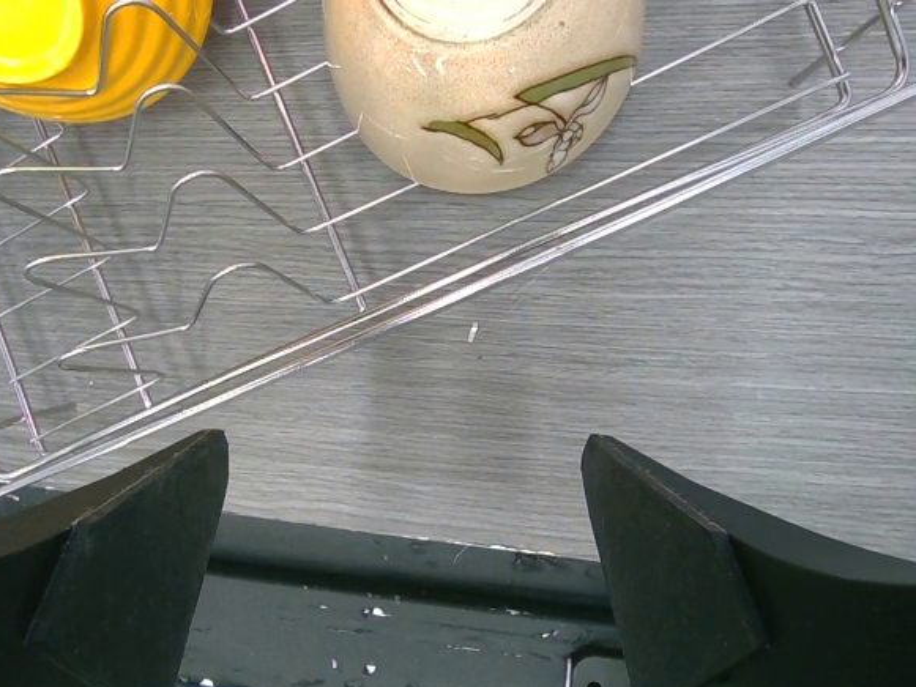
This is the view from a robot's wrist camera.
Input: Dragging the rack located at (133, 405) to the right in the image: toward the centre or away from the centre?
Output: toward the centre
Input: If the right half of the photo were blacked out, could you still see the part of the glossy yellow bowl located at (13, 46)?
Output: yes
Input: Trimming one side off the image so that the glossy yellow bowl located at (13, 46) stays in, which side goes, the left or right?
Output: right
